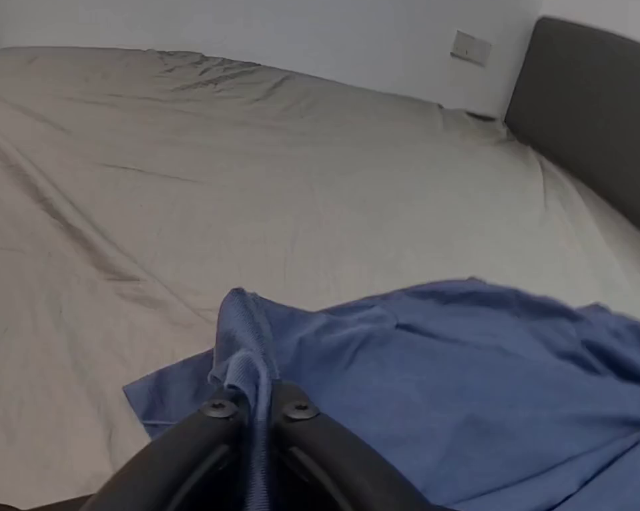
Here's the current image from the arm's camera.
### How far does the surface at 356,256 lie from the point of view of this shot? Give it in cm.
41.6

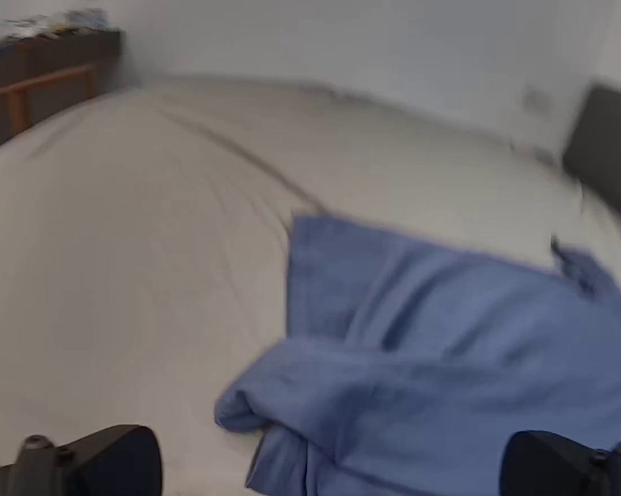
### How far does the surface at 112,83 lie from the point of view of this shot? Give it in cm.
135.0

